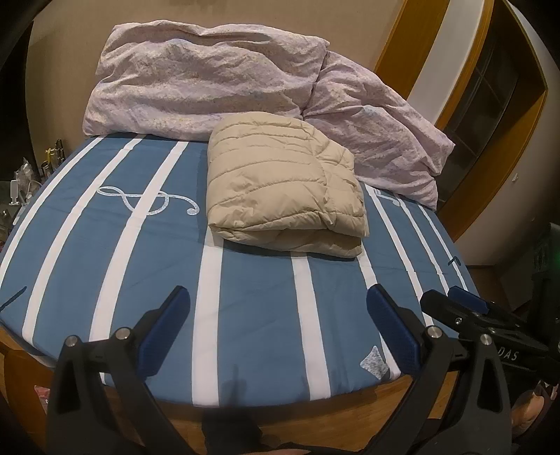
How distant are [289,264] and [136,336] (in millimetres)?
271

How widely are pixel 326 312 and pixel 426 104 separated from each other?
2.759ft

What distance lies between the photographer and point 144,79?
0.365 m

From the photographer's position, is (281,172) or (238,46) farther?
(238,46)

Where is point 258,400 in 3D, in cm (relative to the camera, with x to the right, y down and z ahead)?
(-2.2, 19.0, 18.0)

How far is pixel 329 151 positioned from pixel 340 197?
16.1 centimetres

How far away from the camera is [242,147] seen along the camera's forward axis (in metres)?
0.346

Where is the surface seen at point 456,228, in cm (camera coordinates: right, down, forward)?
(143.6, 0.0, 130.3)

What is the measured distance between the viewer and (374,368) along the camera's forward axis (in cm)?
23.6

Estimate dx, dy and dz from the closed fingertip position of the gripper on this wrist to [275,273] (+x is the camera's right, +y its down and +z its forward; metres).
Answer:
(-0.005, 0.031, 0.175)

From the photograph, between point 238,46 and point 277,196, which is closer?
point 277,196

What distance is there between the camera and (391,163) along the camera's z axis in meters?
0.563

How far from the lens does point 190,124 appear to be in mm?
456

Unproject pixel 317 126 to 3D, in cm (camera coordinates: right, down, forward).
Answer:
(10.5, -28.1, 54.1)

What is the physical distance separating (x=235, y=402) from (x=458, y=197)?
76.40 inches

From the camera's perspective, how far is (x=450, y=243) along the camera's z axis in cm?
57.1

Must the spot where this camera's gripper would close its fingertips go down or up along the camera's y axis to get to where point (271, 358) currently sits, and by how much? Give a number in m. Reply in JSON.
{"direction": "down", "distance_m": 0.119}

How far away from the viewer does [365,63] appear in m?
0.491

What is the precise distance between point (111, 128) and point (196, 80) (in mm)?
263

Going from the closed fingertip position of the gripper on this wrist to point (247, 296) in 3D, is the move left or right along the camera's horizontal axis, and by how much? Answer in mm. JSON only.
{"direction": "left", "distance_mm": 40}

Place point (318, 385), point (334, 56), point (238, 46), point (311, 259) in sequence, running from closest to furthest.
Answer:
point (318, 385), point (311, 259), point (238, 46), point (334, 56)

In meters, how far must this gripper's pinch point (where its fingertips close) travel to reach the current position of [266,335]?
0.146

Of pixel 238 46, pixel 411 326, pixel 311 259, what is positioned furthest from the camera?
pixel 238 46

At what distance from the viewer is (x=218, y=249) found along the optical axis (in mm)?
303

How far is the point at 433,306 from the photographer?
0.399 ft

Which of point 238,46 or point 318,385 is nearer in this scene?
point 318,385

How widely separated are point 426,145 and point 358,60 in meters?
0.356
